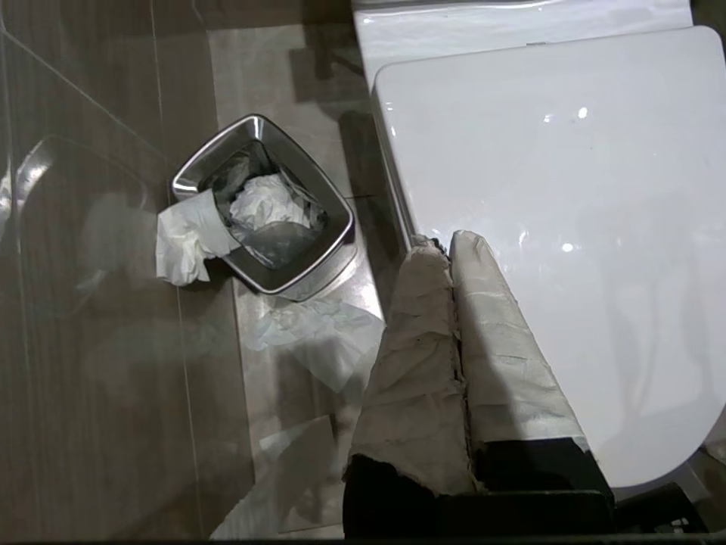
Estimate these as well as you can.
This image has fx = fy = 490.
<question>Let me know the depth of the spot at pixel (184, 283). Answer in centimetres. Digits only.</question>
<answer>66.3</answer>
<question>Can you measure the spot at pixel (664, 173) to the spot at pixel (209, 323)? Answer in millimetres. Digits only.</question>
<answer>667</answer>
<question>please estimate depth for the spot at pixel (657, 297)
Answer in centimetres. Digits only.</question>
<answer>50.5</answer>
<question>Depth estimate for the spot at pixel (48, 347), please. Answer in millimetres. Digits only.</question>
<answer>398</answer>
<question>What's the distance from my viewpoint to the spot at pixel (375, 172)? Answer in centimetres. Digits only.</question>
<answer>98.7</answer>
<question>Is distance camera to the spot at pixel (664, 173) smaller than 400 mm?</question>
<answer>no</answer>
